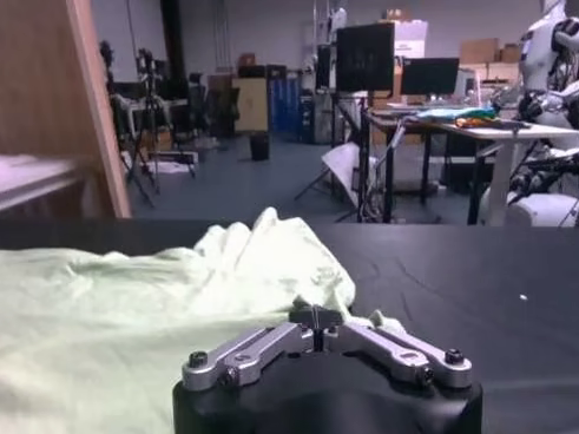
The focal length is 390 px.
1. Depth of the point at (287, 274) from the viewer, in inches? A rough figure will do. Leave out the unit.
15
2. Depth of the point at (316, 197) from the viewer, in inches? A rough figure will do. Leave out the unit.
137
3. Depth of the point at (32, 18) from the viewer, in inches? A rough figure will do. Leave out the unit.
50
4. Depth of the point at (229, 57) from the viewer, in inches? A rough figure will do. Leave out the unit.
288
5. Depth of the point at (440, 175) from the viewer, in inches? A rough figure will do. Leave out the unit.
151
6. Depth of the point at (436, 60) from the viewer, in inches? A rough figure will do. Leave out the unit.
140
